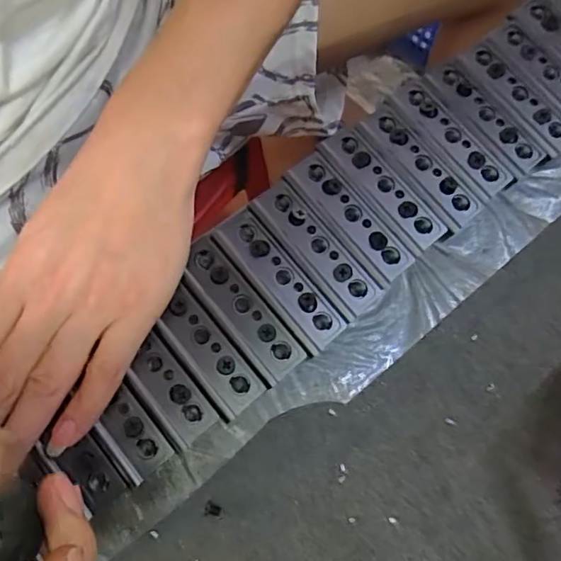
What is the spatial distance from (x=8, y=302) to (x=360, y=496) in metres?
0.207

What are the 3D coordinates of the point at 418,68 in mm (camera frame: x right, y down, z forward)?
(206, -317, 806)

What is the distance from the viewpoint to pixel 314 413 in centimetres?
29.4

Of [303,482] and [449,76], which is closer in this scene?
[303,482]

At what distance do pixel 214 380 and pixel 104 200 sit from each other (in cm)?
10.8

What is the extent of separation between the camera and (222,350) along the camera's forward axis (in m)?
0.290

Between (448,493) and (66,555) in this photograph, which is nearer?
(66,555)

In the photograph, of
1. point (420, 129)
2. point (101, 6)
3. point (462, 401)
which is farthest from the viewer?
point (101, 6)

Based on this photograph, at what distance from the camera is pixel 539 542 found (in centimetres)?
28.3

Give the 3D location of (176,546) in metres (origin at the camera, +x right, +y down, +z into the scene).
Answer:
(-0.052, 0.134, 0.271)

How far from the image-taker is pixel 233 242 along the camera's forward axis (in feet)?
1.009

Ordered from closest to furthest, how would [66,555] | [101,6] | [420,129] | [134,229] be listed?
[66,555], [134,229], [420,129], [101,6]

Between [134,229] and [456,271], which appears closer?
[134,229]

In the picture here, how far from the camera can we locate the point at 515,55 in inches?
13.86

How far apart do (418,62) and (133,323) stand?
698mm

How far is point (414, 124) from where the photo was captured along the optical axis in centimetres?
33.4

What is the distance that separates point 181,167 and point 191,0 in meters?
0.094

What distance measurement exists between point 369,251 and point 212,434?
0.134 m

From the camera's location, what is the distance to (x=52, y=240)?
269 millimetres

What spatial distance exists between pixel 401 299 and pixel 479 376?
0.061 metres

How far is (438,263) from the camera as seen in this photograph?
0.323 m

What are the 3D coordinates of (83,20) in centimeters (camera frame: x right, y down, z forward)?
(-14.9, -19.6, 40.7)

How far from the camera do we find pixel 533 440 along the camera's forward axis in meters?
0.293
